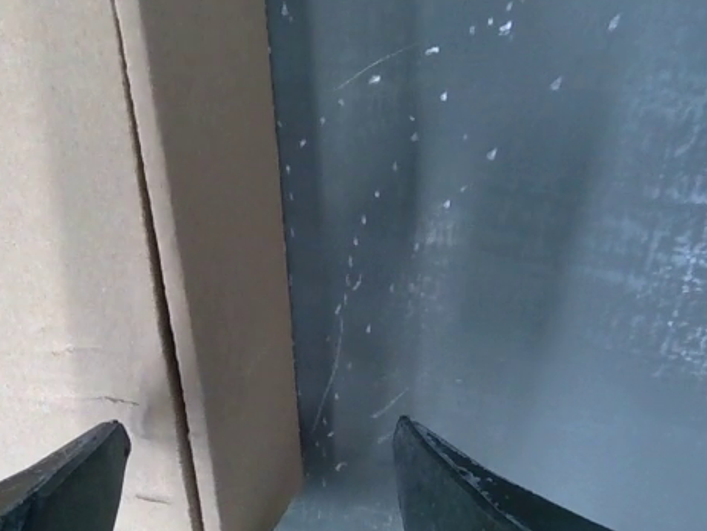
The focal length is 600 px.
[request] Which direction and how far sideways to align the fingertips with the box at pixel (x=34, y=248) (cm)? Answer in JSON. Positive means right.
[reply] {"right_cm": -5.4}
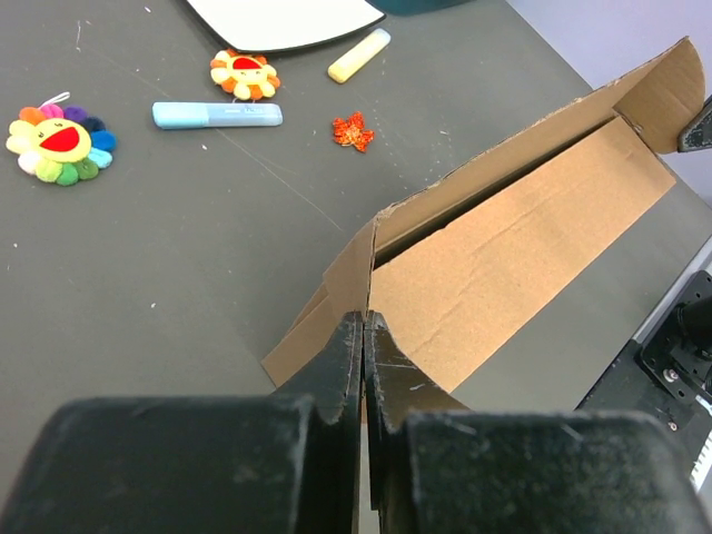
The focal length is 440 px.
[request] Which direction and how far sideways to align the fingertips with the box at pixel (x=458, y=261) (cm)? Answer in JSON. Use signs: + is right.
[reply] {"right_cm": 4.3}
